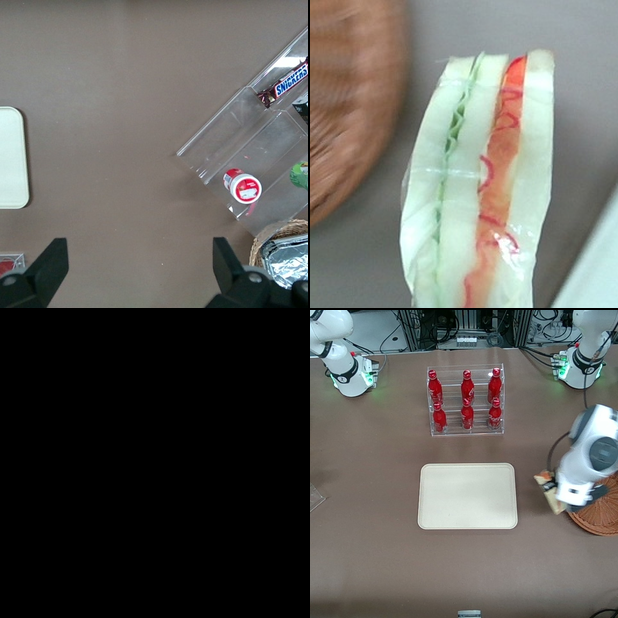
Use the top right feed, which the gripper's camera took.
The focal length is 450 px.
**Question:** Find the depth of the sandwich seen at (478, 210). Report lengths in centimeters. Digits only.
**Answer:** 14.1

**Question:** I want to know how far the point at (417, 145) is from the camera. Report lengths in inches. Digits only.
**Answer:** 6.2

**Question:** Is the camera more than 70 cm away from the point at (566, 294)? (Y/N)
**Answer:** N.

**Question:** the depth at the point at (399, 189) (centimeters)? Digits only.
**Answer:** 35.1

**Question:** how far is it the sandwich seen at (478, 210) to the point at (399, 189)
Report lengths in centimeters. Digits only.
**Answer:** 21.6

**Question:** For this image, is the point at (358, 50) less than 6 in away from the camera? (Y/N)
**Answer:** N.

